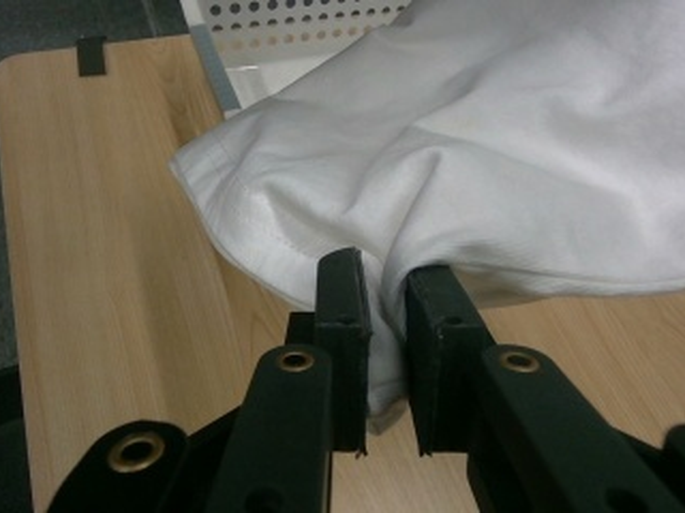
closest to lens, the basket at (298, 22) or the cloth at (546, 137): the cloth
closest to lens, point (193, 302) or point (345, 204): point (345, 204)
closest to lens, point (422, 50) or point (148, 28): point (422, 50)
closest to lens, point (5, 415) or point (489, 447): point (489, 447)
